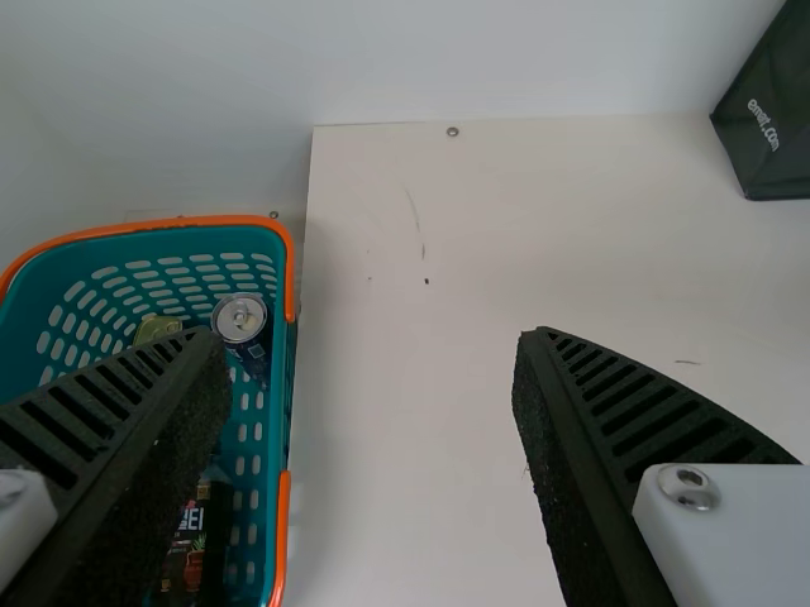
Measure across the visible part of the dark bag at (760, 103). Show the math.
Real size ≈ 16.1 cm
Endpoints: (760, 41), (760, 199)
Apparent size = 199 - 41 = 158 px
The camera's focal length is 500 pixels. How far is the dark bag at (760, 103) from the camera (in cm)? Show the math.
Distance from the camera = focal length × real size / apparent size = 500 × 16.1 / 158 = 50.9 cm
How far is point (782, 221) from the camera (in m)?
0.521
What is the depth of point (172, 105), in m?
0.568
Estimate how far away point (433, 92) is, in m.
0.562
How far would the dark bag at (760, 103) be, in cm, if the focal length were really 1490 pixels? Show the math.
Distance from the camera = focal length × real size / apparent size = 1490 × 16.1 / 158 = 151.8 cm
